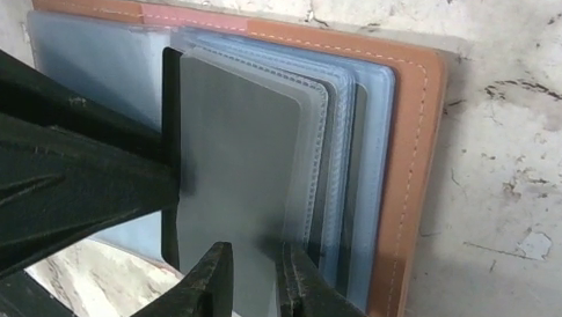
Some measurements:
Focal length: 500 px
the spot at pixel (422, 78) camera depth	12 centimeters
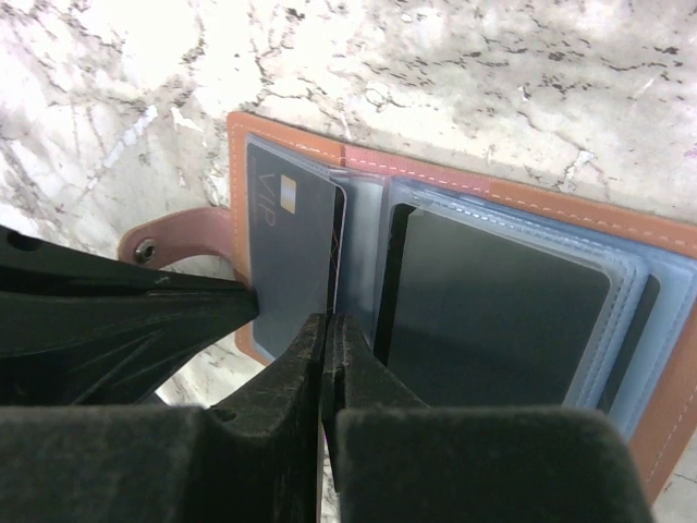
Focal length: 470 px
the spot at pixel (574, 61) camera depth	10 centimeters
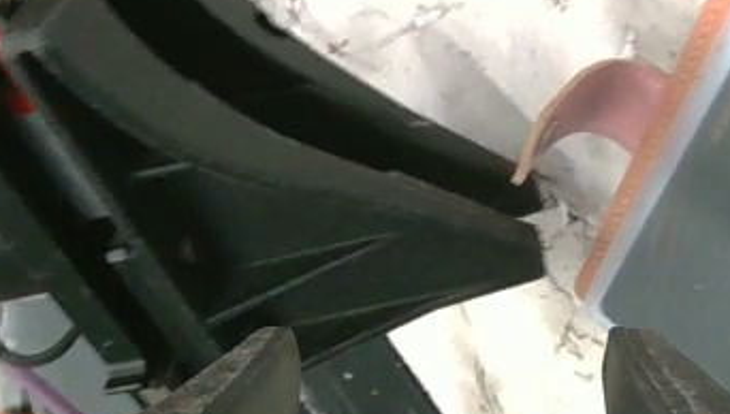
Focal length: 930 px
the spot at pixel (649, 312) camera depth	22 centimeters
